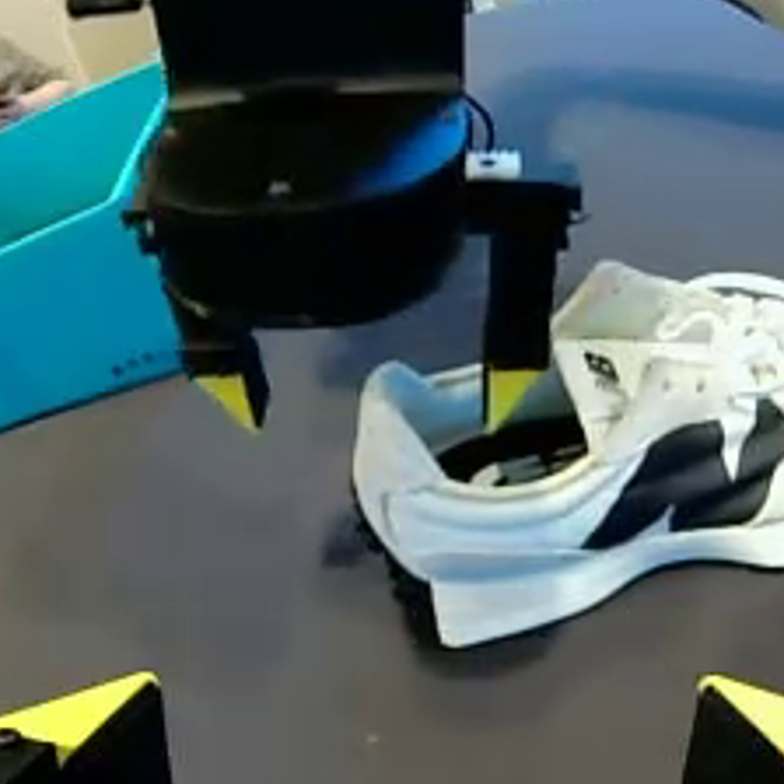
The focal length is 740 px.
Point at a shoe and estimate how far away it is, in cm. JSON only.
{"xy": [715, 418], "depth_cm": 26.8}
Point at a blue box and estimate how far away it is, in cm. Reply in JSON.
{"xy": [8, 306], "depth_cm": 44.4}
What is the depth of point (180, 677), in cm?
33.6
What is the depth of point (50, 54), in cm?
217.4
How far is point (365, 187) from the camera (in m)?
0.127
